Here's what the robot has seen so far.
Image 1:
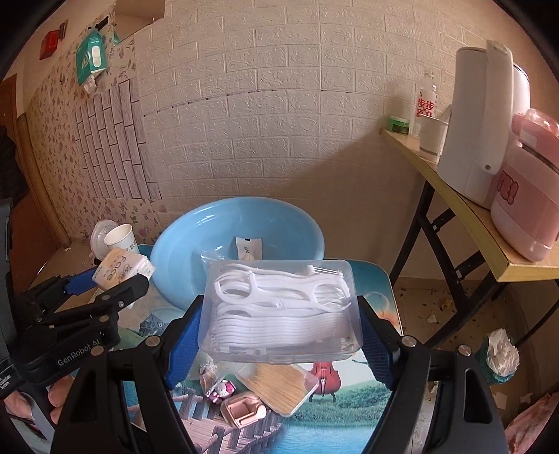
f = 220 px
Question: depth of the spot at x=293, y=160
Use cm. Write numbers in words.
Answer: sixty-eight centimetres

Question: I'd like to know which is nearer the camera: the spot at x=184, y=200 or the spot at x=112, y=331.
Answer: the spot at x=112, y=331

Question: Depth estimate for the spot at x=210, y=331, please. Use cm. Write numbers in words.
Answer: nine centimetres

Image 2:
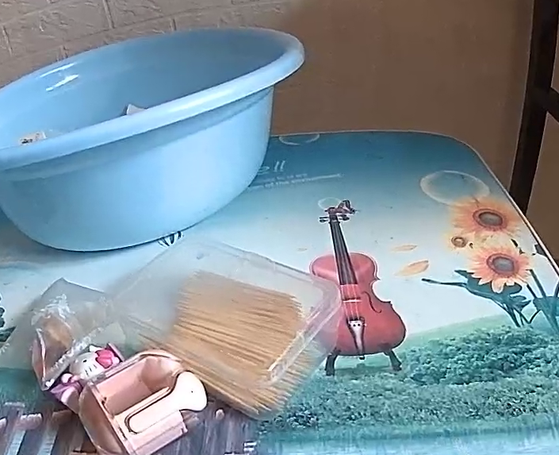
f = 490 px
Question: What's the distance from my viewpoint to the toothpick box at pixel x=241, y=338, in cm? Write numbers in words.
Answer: twenty-one centimetres

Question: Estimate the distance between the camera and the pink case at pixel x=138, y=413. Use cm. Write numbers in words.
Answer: sixteen centimetres

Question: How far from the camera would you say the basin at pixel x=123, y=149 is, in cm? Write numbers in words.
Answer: twenty-three centimetres

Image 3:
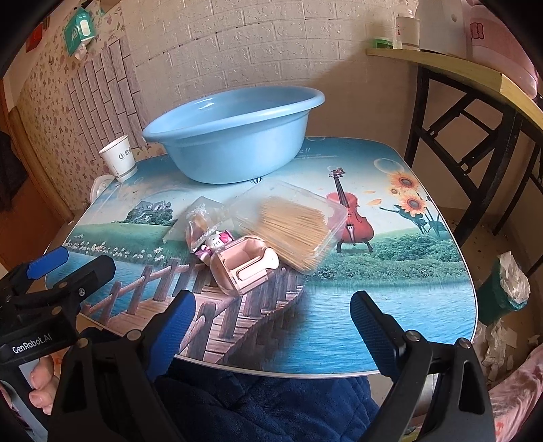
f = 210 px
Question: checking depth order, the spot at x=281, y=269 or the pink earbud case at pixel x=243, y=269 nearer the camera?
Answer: the pink earbud case at pixel x=243, y=269

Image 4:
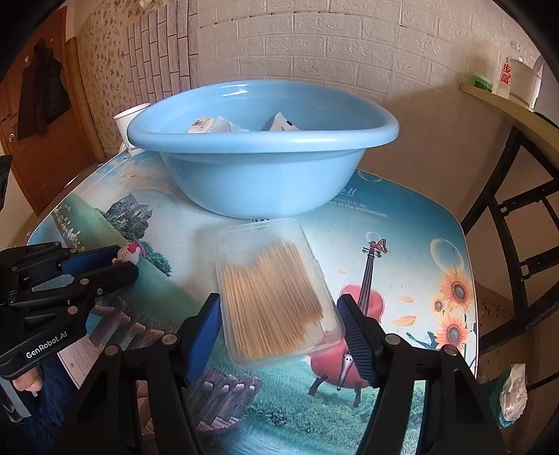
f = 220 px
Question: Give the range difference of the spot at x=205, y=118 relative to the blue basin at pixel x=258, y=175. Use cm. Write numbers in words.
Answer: seven centimetres

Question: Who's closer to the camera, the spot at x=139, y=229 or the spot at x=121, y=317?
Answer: the spot at x=121, y=317

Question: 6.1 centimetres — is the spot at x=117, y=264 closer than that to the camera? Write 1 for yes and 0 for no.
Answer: 0

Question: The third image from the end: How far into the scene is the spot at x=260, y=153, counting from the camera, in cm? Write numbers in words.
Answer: thirty-one centimetres

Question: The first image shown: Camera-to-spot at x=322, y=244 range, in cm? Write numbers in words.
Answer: twenty-nine centimetres

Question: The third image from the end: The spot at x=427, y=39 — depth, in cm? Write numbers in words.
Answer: seventy-two centimetres

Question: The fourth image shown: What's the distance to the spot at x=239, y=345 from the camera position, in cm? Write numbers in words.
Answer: eleven centimetres

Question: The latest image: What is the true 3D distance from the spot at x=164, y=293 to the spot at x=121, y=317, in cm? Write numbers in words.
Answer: four centimetres

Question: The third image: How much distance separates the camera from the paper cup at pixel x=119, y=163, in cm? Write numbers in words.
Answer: thirty-two centimetres

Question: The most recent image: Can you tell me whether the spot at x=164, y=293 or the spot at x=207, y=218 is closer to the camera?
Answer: the spot at x=164, y=293

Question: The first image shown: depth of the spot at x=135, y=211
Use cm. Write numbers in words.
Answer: ninety-six centimetres

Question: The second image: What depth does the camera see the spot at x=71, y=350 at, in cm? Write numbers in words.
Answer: twenty centimetres

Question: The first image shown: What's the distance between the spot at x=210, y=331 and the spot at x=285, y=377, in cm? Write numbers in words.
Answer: eighteen centimetres

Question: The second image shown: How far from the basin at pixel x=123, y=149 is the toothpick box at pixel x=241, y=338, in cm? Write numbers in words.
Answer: eleven centimetres

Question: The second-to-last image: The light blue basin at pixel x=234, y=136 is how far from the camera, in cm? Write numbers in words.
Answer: eighteen centimetres

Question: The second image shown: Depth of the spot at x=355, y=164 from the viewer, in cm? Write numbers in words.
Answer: thirty-six centimetres

